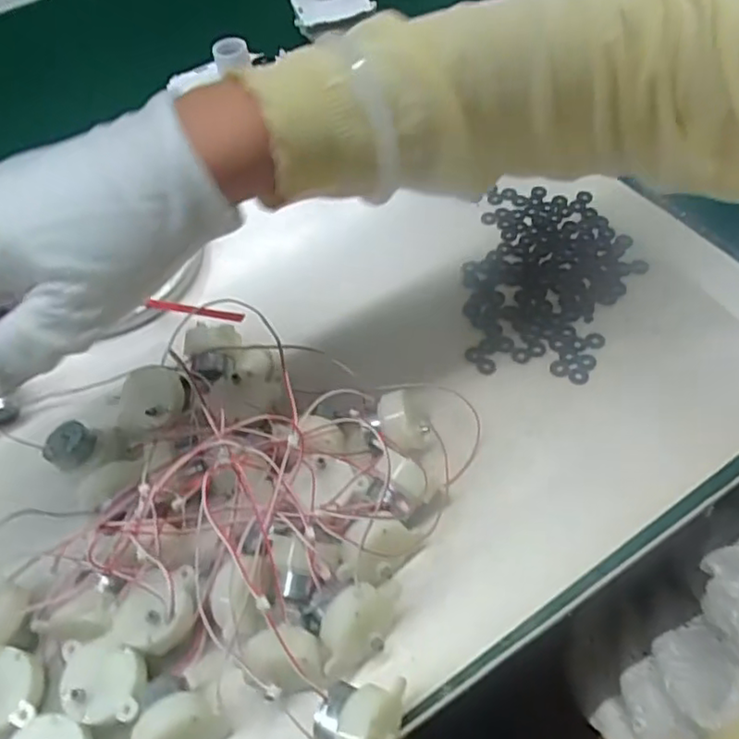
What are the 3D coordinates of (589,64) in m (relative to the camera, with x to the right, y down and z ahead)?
(0.092, -0.127, 0.256)

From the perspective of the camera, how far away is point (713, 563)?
1.076 ft

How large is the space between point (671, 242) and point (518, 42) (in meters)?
0.202

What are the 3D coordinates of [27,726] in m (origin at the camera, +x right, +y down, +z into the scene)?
(-0.139, 0.144, 0.263)

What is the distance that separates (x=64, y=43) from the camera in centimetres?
69.1

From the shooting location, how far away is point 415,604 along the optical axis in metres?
0.297

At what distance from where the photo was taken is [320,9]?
54.2 centimetres

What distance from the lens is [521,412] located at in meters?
0.348

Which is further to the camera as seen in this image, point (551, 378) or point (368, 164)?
point (551, 378)

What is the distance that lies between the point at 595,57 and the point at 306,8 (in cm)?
37.4

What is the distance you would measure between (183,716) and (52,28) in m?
0.711

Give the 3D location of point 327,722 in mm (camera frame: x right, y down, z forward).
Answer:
(-17, 142, 261)

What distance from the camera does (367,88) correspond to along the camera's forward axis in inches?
9.48

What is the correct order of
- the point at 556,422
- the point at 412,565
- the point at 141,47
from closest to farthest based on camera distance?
the point at 412,565 < the point at 556,422 < the point at 141,47

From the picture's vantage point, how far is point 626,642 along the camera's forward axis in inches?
15.67

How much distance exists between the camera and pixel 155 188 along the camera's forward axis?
22.4 cm

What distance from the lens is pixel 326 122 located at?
0.767 feet

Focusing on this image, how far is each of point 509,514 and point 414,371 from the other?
0.095 metres

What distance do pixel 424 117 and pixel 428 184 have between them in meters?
0.035

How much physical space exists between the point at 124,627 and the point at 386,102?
0.246m

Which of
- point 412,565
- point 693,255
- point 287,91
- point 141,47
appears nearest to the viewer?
point 287,91

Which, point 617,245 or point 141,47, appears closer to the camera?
point 617,245
